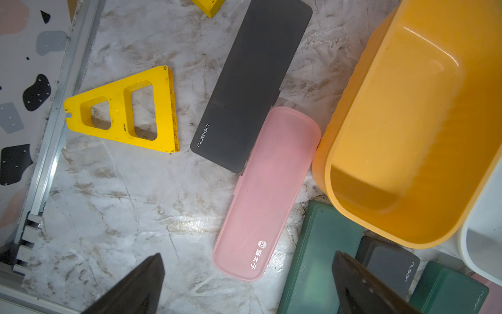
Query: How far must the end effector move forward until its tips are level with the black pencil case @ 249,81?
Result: 158 mm.
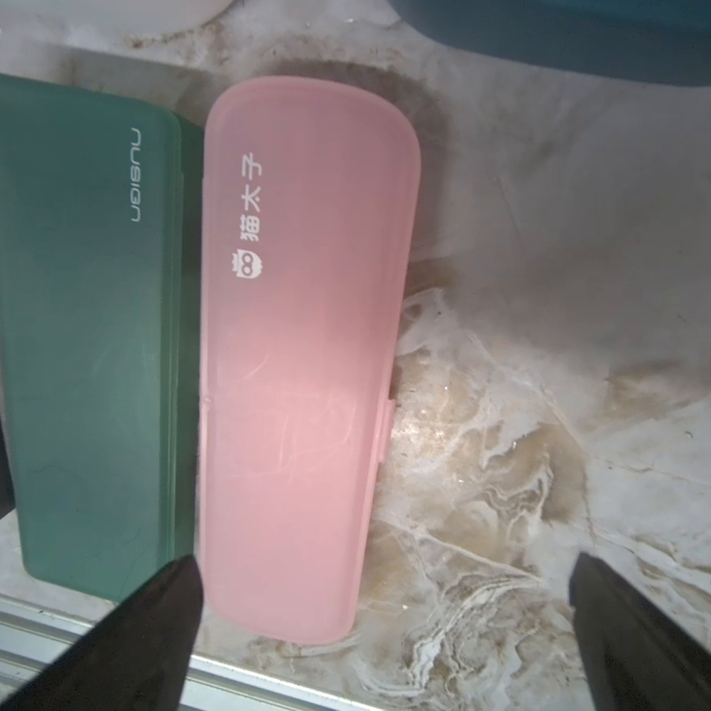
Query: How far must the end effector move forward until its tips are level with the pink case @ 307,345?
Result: 70 mm.
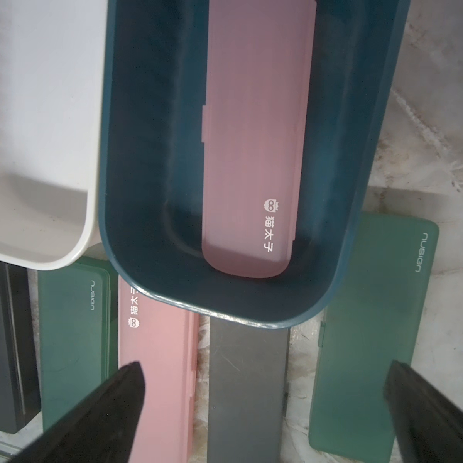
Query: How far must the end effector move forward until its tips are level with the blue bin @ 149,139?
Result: 141 mm.
